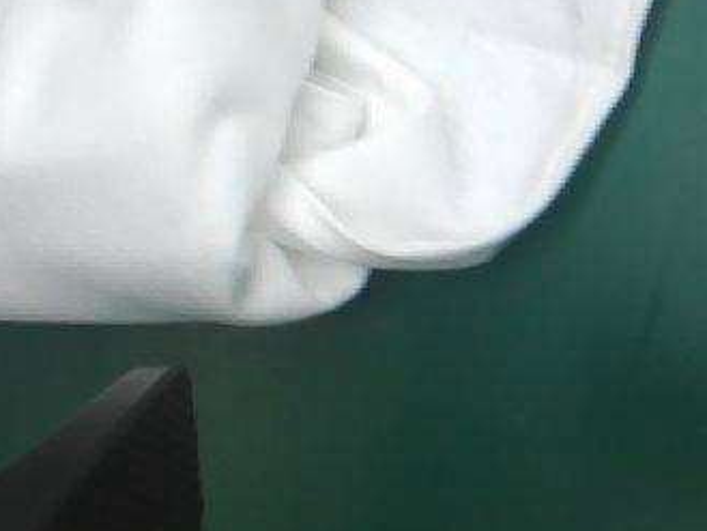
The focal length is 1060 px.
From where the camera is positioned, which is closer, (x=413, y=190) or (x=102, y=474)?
(x=102, y=474)

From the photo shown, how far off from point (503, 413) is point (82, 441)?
131 mm

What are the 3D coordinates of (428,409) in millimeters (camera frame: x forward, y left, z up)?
(230, -16, -31)

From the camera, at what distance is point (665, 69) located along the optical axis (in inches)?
8.10

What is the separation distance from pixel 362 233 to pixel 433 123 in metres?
0.03

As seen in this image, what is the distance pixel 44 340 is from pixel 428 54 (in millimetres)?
125

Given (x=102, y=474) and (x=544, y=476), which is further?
(x=544, y=476)

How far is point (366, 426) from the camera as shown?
0.775 ft

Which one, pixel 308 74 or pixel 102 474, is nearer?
pixel 102 474

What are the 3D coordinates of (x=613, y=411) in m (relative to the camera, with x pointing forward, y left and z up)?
(0.211, -0.052, -0.029)

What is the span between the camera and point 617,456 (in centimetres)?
21.1

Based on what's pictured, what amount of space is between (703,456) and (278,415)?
94mm

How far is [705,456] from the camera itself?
0.20 meters

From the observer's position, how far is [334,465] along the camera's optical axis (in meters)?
0.24

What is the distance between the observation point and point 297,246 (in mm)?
228

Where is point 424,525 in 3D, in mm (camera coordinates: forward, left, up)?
(230, -15, -54)

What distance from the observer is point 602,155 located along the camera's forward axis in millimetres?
211

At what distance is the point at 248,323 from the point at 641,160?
92 millimetres

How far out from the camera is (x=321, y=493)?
0.791 feet

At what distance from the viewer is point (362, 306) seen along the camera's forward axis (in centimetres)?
23.7
